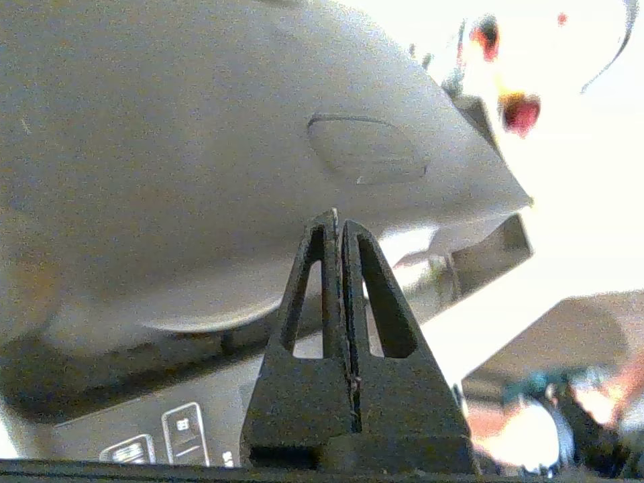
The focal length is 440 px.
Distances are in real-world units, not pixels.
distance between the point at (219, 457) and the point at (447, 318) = 54.9 centimetres.
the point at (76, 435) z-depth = 18.7 centimetres.
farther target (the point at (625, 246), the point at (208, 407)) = The point at (625, 246).
